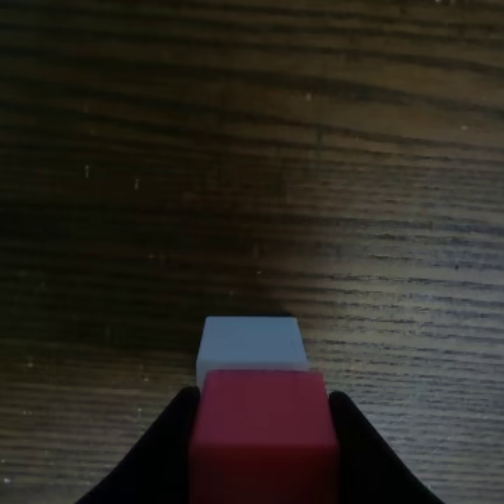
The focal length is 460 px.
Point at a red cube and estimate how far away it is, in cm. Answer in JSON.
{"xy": [263, 450], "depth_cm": 7.7}
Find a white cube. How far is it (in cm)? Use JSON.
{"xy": [245, 342], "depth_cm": 11.3}
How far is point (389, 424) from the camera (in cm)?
13.9
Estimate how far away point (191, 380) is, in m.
0.133
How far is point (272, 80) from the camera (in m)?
0.114
